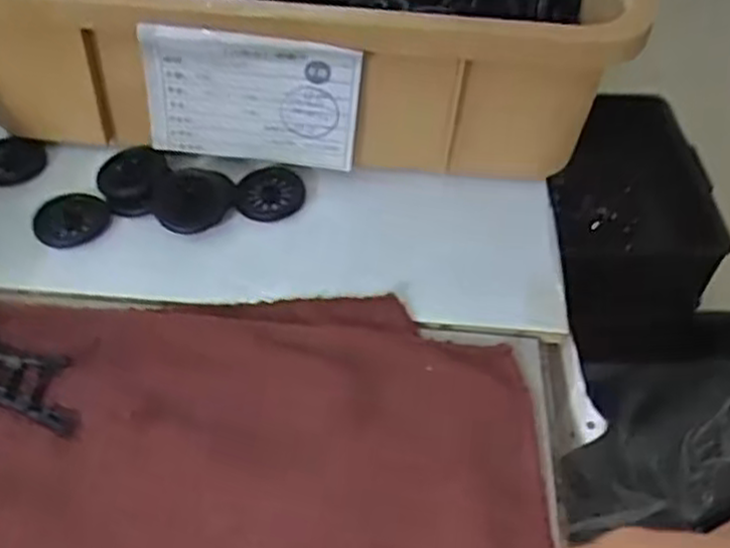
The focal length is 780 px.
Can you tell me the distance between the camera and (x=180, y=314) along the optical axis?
360mm

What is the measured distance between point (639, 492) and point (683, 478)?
58 millimetres

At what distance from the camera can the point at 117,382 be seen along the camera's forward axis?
33.3cm

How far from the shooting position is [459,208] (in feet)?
1.430

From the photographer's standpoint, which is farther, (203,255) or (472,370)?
(203,255)

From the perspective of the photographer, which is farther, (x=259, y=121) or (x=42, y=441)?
(x=259, y=121)

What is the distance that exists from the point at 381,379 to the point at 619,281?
78.6cm

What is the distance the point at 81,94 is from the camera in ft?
1.332

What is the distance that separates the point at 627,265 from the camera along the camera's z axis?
103.9 centimetres

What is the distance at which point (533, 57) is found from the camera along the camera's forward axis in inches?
14.32

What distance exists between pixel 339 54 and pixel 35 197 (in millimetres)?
183

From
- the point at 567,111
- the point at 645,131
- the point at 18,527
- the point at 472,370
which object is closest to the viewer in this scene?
the point at 18,527

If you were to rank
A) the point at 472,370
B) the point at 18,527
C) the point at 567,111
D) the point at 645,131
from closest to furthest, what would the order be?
the point at 18,527 < the point at 472,370 < the point at 567,111 < the point at 645,131

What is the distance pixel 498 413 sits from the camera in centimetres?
33.7

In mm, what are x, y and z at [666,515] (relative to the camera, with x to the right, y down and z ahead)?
(373, 299, 973)

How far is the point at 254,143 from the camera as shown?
420 mm

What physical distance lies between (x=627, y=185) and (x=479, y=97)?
83.2 cm

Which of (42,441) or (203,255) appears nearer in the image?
(42,441)

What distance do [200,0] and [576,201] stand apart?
2.933 ft

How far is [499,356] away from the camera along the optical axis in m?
0.358

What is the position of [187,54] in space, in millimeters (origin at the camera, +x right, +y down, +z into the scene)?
(-87, -107, 381)

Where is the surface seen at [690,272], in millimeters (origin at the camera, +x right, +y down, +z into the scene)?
(425, -1, 1038)
